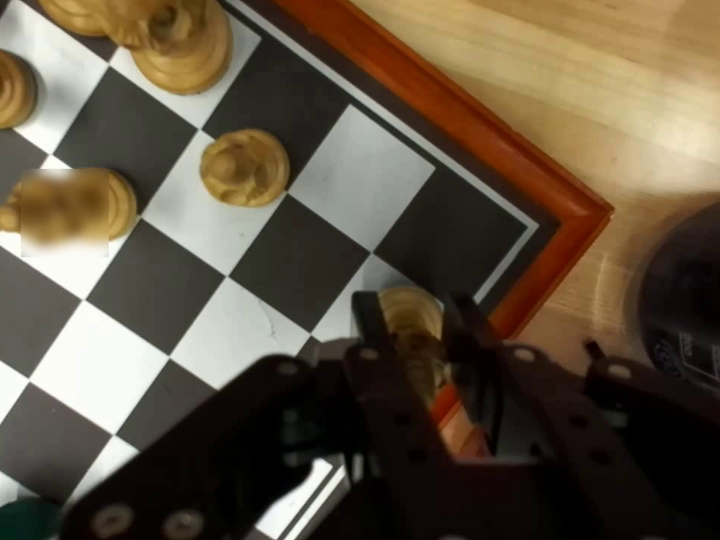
Q1. How far is point [634, 286] from where the picture was taken?
A1. About 25 centimeters

Q2. How far is point [55, 475] from where the picture was taken?
A2. About 21 centimeters

Q3. How far is the chessboard @ [551, 232] from where the picture was taken?
A3. About 22 centimeters

Q4. How far is point [51, 349] from where the picture was taken?
A4. About 21 centimeters

Q5. How far is point [201, 333] from where the picture was taken?
A5. About 21 centimeters

Q6. How far is point [170, 175] from where the picture was taken?
A6. About 20 centimeters

Q7. Work out how far point [544, 328] is from the camera's viewpoint.
A7. About 25 centimeters

Q8. Camera distance of point [561, 238]?
A8. About 22 centimeters

